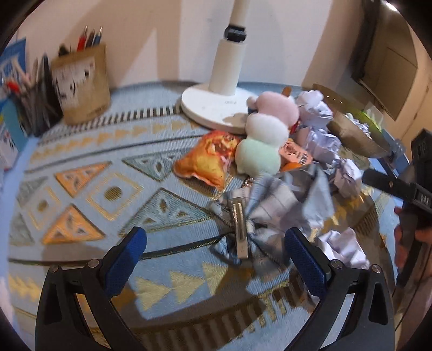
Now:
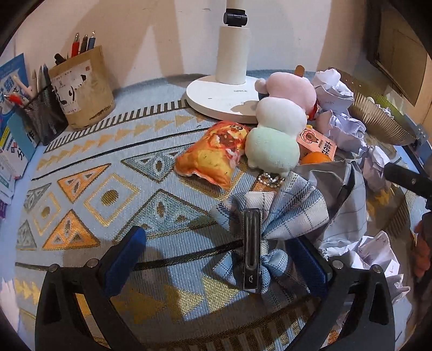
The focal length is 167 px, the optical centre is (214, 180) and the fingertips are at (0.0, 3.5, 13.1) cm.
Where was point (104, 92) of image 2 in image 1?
[103, 90]
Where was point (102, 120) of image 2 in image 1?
[98, 117]
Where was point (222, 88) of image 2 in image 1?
[214, 98]
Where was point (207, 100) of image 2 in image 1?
[201, 108]
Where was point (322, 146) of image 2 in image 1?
[300, 157]
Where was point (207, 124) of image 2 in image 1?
[200, 132]
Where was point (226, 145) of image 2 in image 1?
[220, 152]
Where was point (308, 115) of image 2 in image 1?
[290, 129]
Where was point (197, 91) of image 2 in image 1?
[192, 100]
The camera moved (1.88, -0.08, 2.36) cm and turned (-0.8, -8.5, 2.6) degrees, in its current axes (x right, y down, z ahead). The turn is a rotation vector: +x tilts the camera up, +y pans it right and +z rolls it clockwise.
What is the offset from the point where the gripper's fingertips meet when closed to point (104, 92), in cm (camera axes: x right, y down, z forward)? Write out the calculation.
In image 1: (103, 90)
Lens distortion: significant, but it mostly cancels in the depth
Corrected for the turn = (103, 90) rotated by (0.8, 8.5, -2.6) degrees = (132, 99)
Parallax in x = 132 - 104 = 28 px
Pixels from centre = 132 - 214 = -82 px
Depth = (focal length · move right - pixels from centre · move ahead) / parallax = (167 · 1.88 - (-82) · 2.36) / 28 = (313.96 - (-193.52)) / 28 = 507.48 / 28 = 18.1 cm
Right of the camera ≈ -16.3 cm
Down from the camera ≈ -13.0 cm
Offset = (right, down, depth) - fingertips = (-16.3, -13.0, 18.1) - (0.0, 3.5, 13.1) = (-16.3, -16.5, 5.0) cm
Between the fingers? no
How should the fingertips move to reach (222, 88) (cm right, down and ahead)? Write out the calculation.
In image 1: (214, 98)
Lens distortion: too large to triangulate
Estimated depth ≈ 22.2 cm
Right of the camera ≈ 1.1 cm
Down from the camera ≈ -13.8 cm
Offset = (right, down, depth) - fingertips = (1.1, -13.8, 22.2) - (0.0, 3.5, 13.1) = (1.1, -17.3, 9.1) cm
Between the fingers? no
